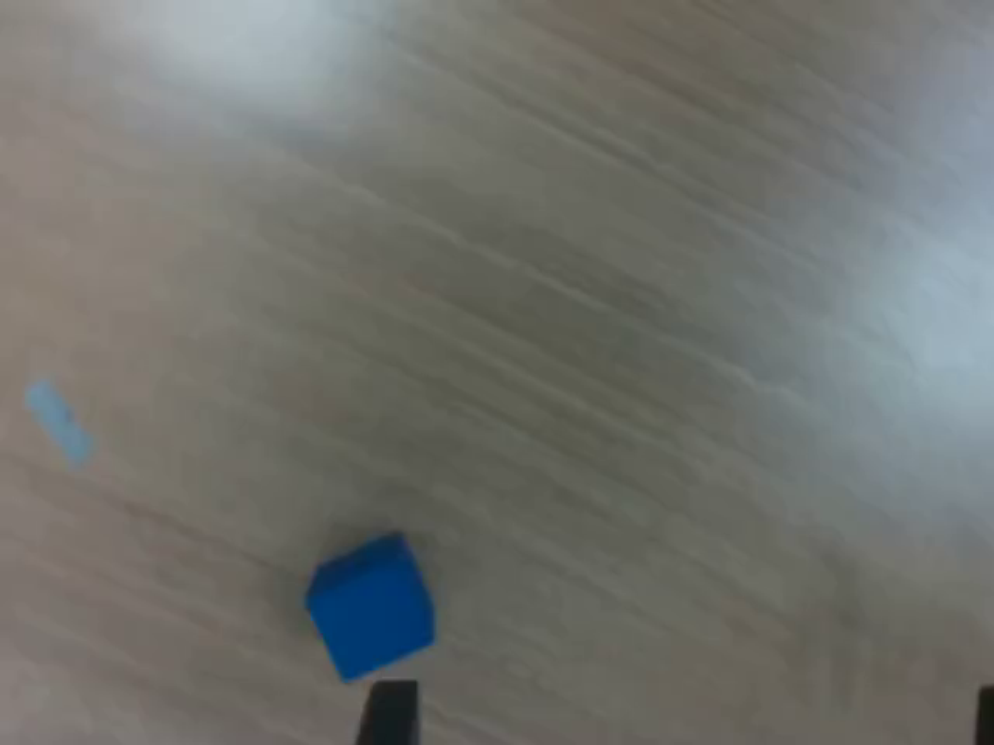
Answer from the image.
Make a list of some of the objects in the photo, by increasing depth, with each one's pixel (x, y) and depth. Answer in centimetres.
blue cube: [371, 606], 24.1 cm
light blue tape piece: [44, 401], 25.3 cm

